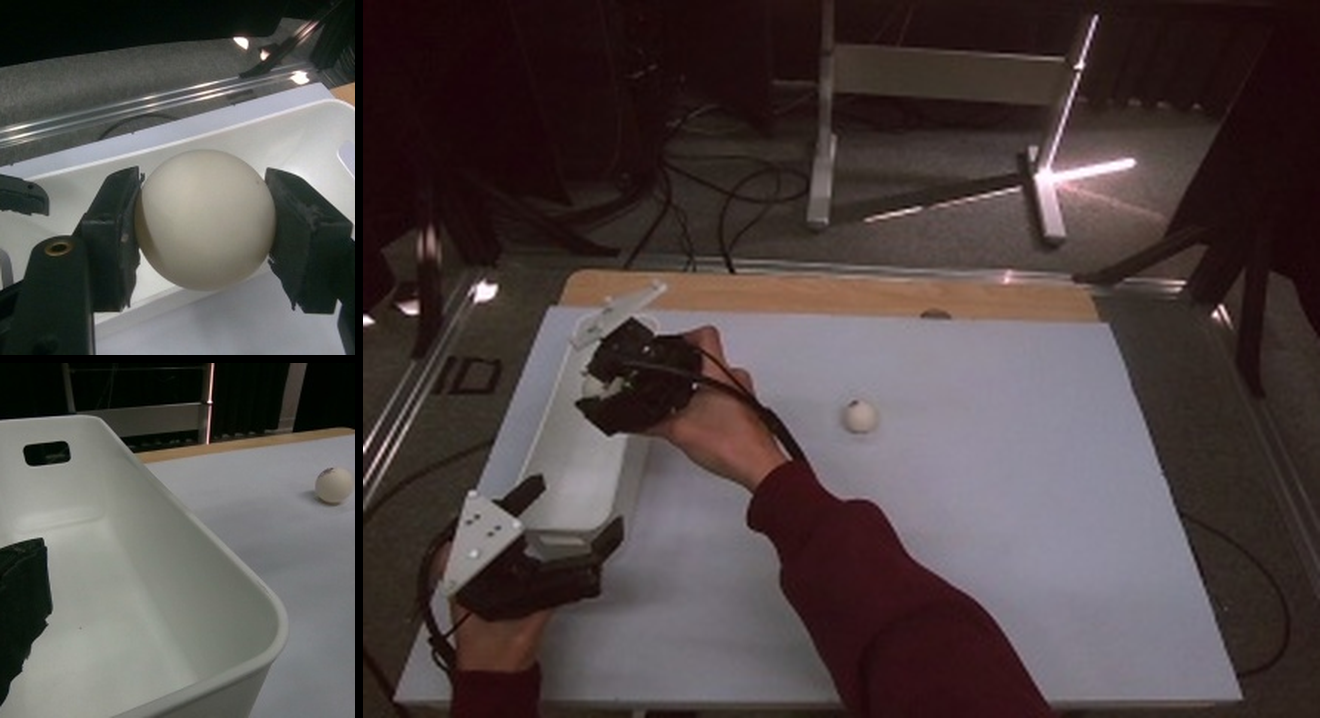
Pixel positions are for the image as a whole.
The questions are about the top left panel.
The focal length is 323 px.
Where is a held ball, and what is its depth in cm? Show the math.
Pixel: (201, 216)
Edge pixels: (205, 151), (205, 289)
Size in pixels = 289 - 151 = 138 px
Real size ≈ 3.8 cm
Distance from the camera = focal length · real size / size in pixels = 323 · 3.8 / 138 = 8.9 cm
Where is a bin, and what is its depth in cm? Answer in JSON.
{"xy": [330, 126], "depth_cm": 27.0}
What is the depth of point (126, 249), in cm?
8.0
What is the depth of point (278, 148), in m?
0.292
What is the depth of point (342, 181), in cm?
27.6
